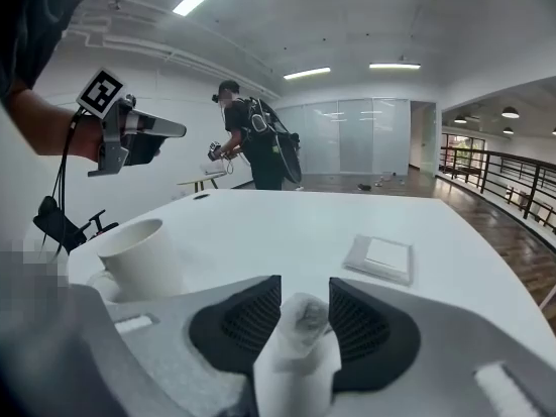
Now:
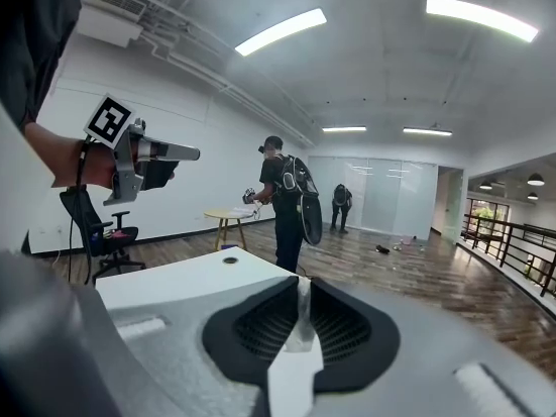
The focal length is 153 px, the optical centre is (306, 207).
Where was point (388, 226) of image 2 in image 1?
[367, 167]
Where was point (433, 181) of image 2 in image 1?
[406, 117]
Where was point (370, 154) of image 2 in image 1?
[339, 97]
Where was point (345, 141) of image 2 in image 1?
[311, 87]
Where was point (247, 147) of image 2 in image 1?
[209, 112]
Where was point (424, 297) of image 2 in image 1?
hidden
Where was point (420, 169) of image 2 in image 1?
[391, 106]
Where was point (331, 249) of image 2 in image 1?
hidden
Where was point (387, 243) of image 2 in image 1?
[368, 181]
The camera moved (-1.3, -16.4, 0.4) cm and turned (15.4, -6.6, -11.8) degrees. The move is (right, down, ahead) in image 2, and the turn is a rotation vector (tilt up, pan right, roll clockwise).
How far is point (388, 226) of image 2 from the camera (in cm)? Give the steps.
Same point in image 1: (367, 167)
Lens distortion: too large to triangulate
Depth ≈ 401.7 cm
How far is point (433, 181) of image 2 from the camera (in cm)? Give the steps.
Same point in image 1: (406, 117)
Lens distortion: too large to triangulate
Depth ≈ 342.4 cm
